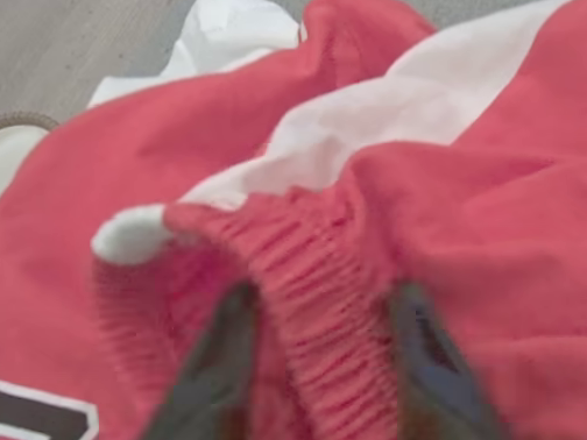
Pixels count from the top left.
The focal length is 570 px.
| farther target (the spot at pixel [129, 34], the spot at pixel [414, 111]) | The spot at pixel [129, 34]. |
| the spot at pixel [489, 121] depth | 15.7 centimeters. |
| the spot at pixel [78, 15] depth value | 96.1 centimeters. |
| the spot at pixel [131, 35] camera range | 90.9 centimeters. |
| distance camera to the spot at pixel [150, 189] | 17.0 centimeters. |
